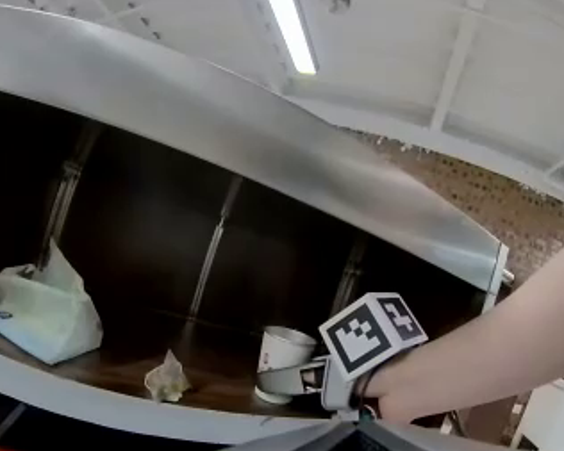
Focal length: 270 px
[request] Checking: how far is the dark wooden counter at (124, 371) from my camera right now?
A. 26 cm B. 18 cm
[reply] A
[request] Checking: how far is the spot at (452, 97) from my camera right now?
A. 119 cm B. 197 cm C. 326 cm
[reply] B
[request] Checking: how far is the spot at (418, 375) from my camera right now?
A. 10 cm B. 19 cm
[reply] B
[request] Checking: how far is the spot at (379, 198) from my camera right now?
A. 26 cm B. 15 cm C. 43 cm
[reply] A
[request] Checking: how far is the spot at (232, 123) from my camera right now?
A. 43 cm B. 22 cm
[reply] B
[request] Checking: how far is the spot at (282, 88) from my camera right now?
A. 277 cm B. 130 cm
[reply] A
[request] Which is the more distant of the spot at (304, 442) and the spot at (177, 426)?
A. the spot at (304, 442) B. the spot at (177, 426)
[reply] B
